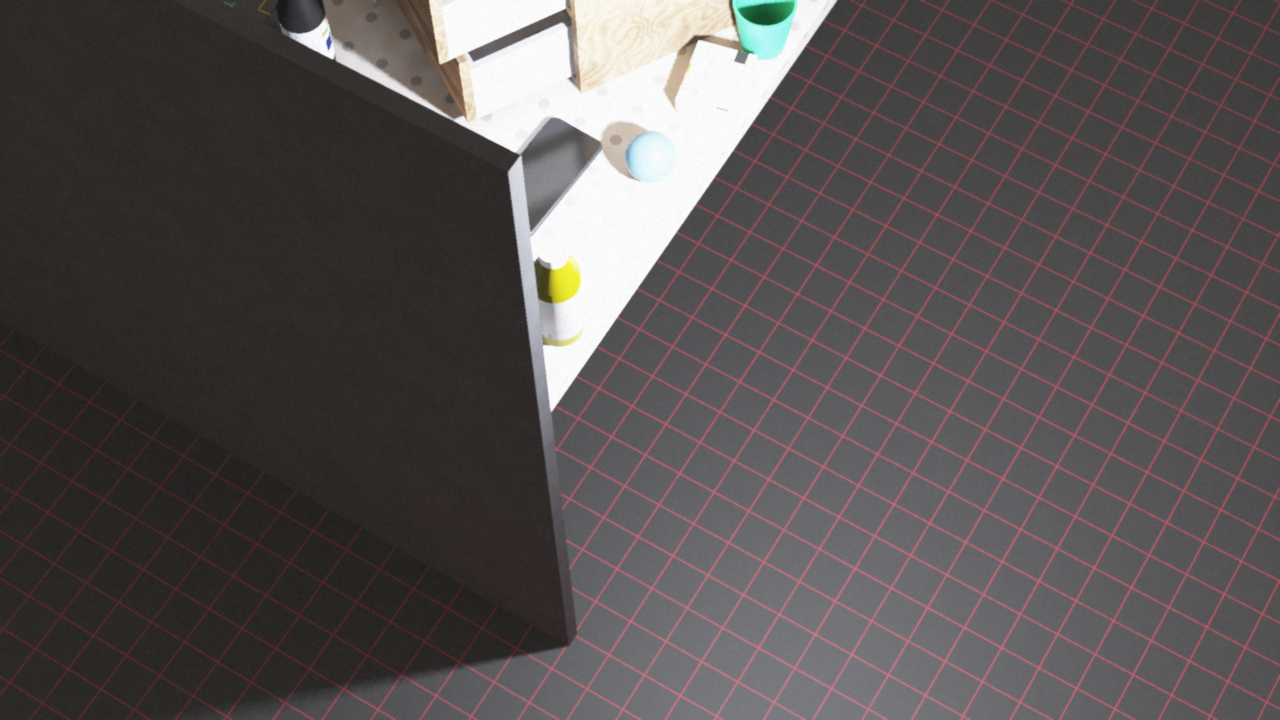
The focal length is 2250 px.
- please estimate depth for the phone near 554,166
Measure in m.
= 2.46
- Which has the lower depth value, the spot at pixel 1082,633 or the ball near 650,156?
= ball near 650,156
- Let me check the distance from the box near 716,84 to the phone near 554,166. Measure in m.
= 0.20
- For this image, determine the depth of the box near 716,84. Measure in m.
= 2.49
